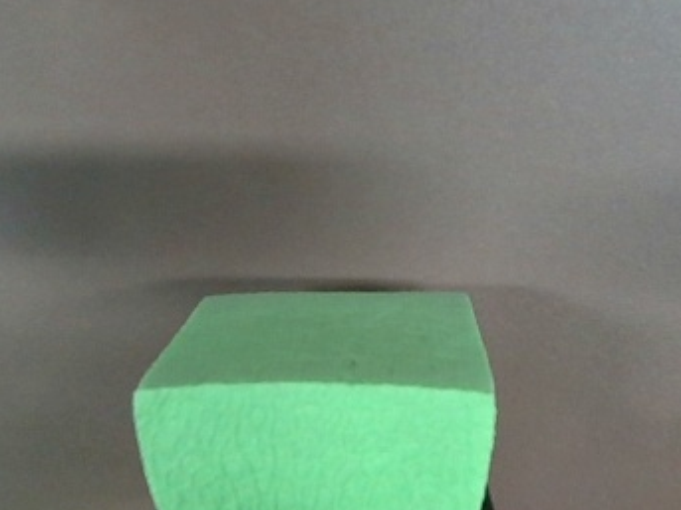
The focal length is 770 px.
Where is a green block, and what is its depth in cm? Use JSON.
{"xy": [318, 425], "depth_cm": 12.3}
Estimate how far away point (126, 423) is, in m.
0.232
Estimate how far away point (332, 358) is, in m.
0.136
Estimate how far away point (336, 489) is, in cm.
12.4
